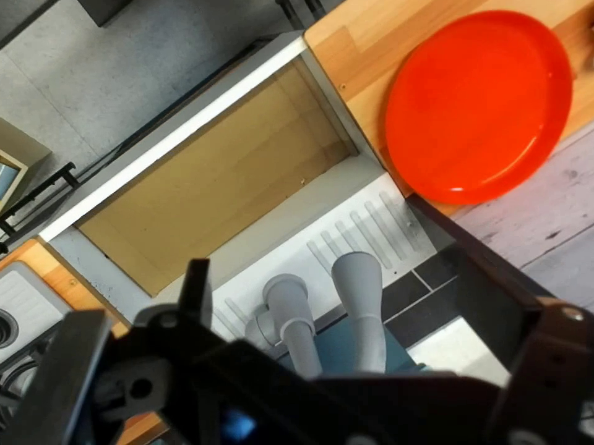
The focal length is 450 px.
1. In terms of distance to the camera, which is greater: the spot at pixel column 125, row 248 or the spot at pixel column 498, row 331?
The spot at pixel column 125, row 248 is further.
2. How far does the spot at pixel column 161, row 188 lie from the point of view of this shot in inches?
The spot at pixel column 161, row 188 sits about 20.7 in away.
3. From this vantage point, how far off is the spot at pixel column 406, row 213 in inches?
About 19.5 in.
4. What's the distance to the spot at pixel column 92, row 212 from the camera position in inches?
Somewhere near 20.3 in.
